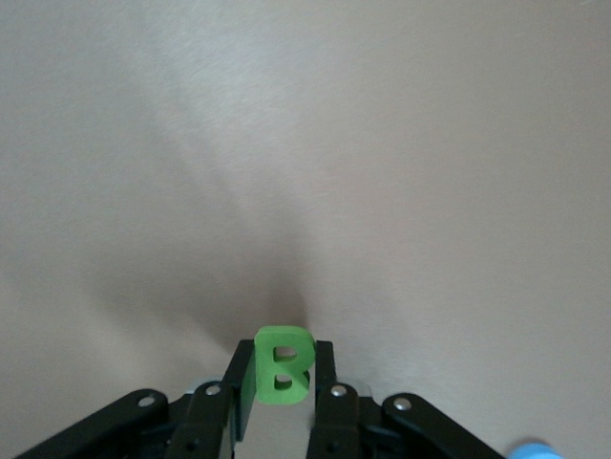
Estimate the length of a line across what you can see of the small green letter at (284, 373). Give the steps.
Actual size ≈ 3.2 cm
Opposite edges: (284, 326), (284, 404)
Size in the image = 404 - 326 = 78 px
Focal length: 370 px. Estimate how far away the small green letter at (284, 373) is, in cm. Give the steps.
Depth = focal length × actual size / size in the image = 370 × 3.2 / 78 = 15.2 cm
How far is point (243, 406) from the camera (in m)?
0.13
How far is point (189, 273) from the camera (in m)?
0.16
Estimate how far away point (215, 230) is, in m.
0.16
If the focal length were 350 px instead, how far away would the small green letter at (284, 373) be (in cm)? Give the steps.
Depth = focal length × actual size / size in the image = 350 × 3.2 / 78 = 14.4 cm
